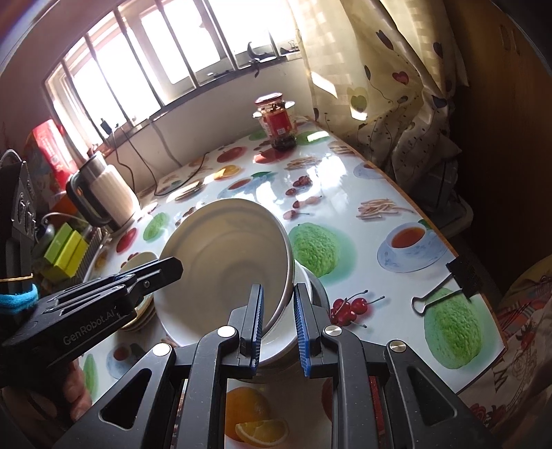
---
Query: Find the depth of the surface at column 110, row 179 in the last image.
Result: 44 cm
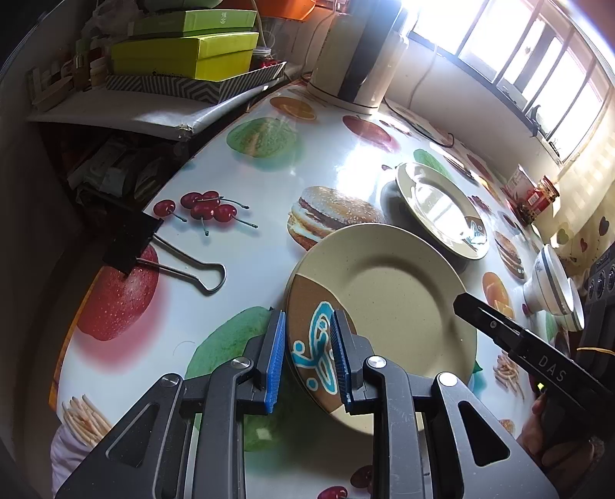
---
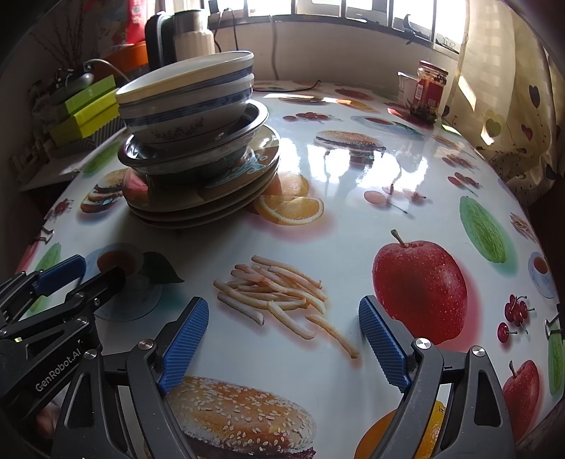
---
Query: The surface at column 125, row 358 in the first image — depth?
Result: 23 cm
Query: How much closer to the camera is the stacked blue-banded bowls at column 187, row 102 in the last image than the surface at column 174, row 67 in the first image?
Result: 41 cm
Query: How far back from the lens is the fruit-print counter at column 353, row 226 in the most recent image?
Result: 16 cm
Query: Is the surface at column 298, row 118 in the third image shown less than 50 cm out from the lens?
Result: yes
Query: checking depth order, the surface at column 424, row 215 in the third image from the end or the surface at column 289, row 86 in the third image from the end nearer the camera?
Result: the surface at column 424, row 215 in the third image from the end
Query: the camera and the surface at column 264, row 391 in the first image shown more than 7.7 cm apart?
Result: yes
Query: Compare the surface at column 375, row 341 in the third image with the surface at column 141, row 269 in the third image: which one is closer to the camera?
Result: the surface at column 375, row 341 in the third image
